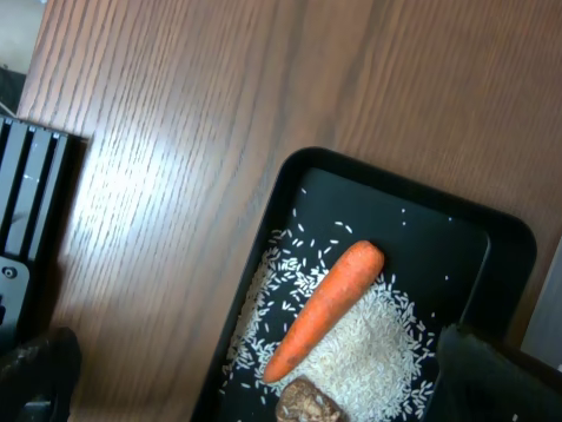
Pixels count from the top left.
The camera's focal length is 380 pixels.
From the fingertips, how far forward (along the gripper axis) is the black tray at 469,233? Approximately 18.9 cm.
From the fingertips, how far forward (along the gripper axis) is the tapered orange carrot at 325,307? Approximately 15.2 cm.
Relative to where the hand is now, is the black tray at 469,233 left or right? Right, that's it.
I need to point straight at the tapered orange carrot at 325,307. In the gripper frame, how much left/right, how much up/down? It's 4.9 cm right and 11.6 cm down in the gripper's frame.
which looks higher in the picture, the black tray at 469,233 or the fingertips The black tray at 469,233 is higher in the picture.
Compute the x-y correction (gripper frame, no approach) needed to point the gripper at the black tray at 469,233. The alignment correction needed for the black tray at 469,233 in the gripper frame is 16.5 cm right and 7.5 cm down.
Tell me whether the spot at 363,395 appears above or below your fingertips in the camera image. The spot at 363,395 appears below the fingertips in the camera image.
